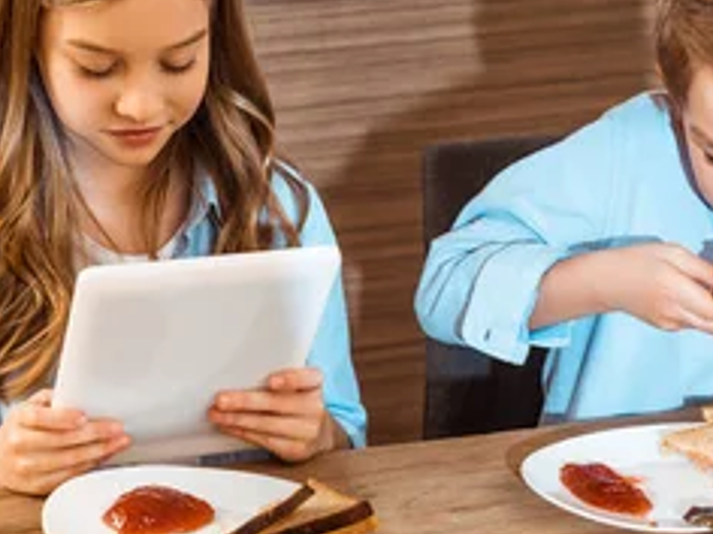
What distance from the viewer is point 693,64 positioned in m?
1.85

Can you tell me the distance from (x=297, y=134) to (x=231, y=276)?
50.8 inches

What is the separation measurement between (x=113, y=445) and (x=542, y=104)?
1388 mm

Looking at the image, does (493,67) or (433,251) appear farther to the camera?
(493,67)

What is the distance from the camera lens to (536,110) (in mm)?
2930

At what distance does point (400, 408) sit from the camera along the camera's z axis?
3028 mm

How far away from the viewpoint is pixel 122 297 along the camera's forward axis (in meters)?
1.55

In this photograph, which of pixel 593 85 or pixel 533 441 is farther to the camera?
pixel 593 85

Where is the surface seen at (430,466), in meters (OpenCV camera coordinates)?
(0.06, 0.15, 1.71)

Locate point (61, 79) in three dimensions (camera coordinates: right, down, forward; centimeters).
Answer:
(-24, -15, 183)

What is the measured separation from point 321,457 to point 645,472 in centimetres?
25

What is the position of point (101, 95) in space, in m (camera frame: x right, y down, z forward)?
(-0.21, -0.14, 1.82)

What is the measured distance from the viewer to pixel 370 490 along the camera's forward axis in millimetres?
1672

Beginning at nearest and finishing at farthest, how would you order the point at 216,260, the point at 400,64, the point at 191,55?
the point at 216,260 < the point at 191,55 < the point at 400,64

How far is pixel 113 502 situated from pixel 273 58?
1.26 m

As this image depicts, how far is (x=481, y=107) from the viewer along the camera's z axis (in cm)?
290

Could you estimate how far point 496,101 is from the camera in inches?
114

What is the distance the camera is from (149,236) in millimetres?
1985

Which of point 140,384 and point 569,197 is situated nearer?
point 140,384

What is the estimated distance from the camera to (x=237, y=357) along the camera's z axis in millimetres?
1656

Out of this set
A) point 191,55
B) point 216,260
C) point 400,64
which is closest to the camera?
point 216,260

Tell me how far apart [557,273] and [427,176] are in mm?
231

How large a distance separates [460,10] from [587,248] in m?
0.86
